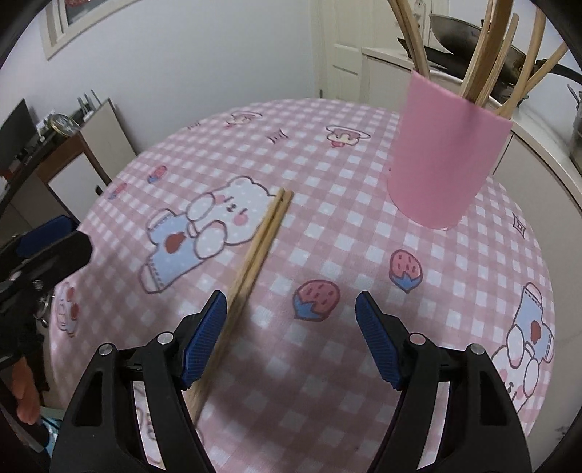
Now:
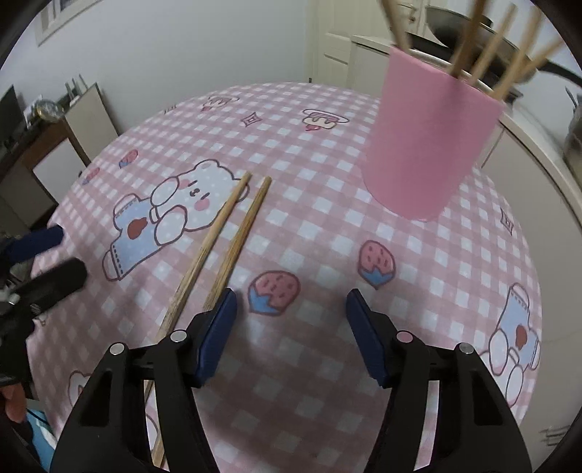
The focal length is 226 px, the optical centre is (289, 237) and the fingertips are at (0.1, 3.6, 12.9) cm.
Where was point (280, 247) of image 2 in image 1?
[319, 258]
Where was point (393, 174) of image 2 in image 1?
[417, 189]
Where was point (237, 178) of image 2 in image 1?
[272, 195]
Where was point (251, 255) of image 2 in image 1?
[293, 267]
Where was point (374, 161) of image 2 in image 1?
[397, 176]
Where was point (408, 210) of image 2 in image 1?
[430, 220]
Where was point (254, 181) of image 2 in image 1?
[288, 197]
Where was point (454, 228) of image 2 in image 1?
[472, 235]
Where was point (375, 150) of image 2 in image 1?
[398, 166]
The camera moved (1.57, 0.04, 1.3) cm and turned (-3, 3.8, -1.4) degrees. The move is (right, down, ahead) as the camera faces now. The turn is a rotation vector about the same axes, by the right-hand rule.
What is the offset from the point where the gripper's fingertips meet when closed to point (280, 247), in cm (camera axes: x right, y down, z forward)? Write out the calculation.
In image 1: (319, 258)
Lens distortion: small
Corrected for the turn = (319, 258) rotated by (3, -3.8, 1.4) degrees = (303, 247)
Disparity in x = 303 - 280 = 23 px
Pixels from centre = 303 - 289 = 14 px
Depth = (focal length * move right - pixels from centre * move ahead) / disparity = (226 * 1.57 - 14 * 1.3) / 23 = (354.82 - 18.2) / 23 = 336.62 / 23 = 14.6 cm
Right of the camera = (x - centre x) * depth / focal length = (280 - 289) * 14.6 / 226 = -0.6 cm
Down from the camera = (y - centre y) * depth / focal length = (247 - 237) * 14.6 / 226 = 0.6 cm
Offset = (right, down, depth) - fingertips = (-0.6, 0.6, 14.6) - (0.1, 3.6, 12.9) = (-0.7, -3.0, 1.7) cm
Is that point where the fingertips would close? no
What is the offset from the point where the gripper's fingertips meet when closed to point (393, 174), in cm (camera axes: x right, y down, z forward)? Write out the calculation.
In image 1: (417, 189)
Lens distortion: too large to triangulate
Depth: about 13.6 cm
Right of the camera: about 6.9 cm
Down from the camera: about -4.2 cm
Offset = (right, down, depth) - fingertips = (6.9, -4.2, 13.6) - (0.1, 3.6, 12.9) = (6.8, -7.8, 0.7) cm
Is that point where the fingertips would close? no
